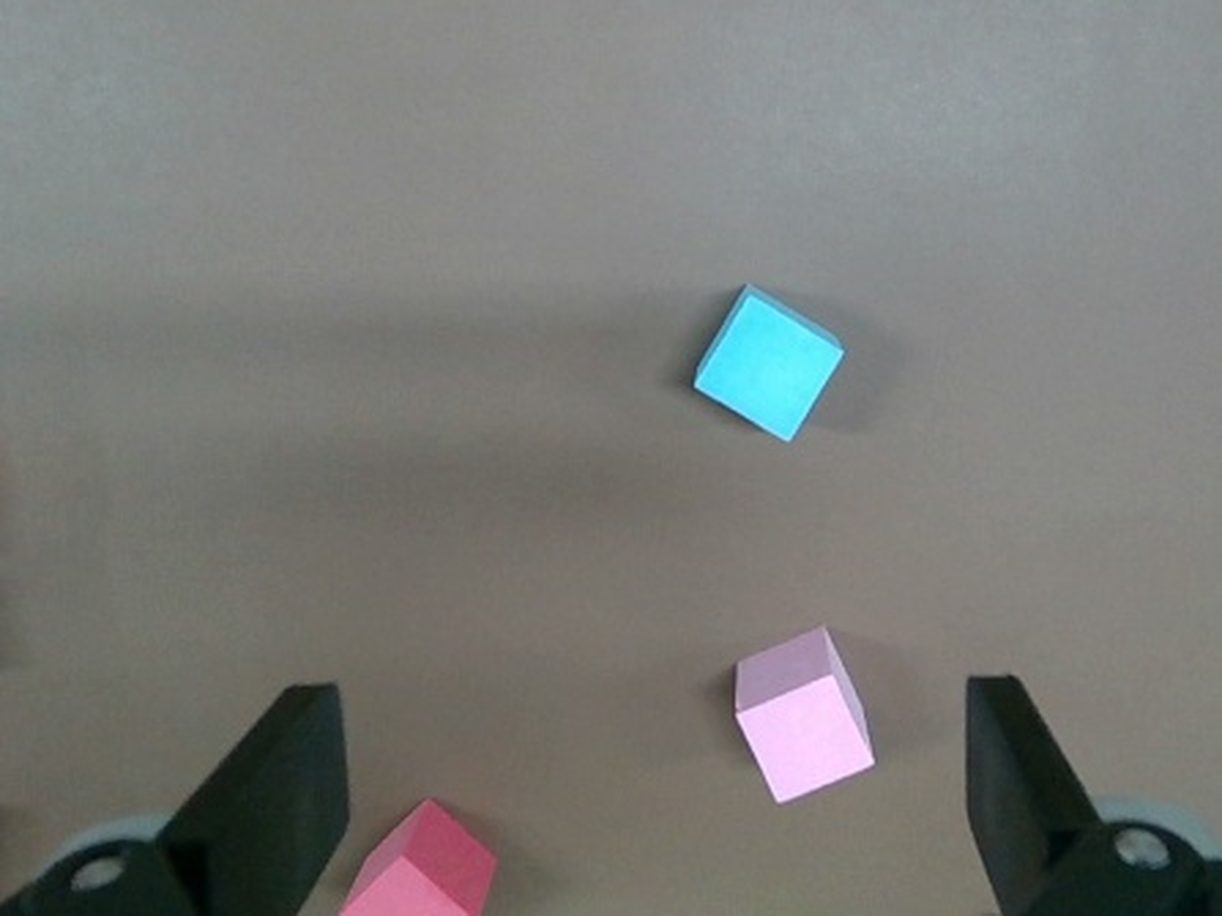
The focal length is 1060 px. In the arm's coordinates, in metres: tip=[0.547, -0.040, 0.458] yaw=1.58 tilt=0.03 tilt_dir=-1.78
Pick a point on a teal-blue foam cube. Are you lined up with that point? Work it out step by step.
Teal-blue foam cube: at (766, 365)
Going straight down, the gripper lands at: (724, 336)
Offset right in the image ≈ 0.022 m
Offset up in the image ≈ -0.016 m
Image right, in the arm's axes = (cos(yaw), sin(yaw)) = (cos(1.58), sin(1.58)) = (-0.009, 1.000)
Image up, in the arm's axes = (-sin(yaw), cos(yaw)) = (-1.000, -0.009)
Move = offset right × image right + offset up × image up = 0.022 × (-0.009, 1.000) + (-0.016) × (-1.000, -0.009) = (0.016, 0.022) m
New position = tip + move = (0.547, -0.040) + (0.016, 0.022) = (0.563, -0.018) m
Distance to move = √(0.016² + 0.022²) = 0.027 m
Lined up (within 0.02 m)? 0.027 ≥ 0.02, so no
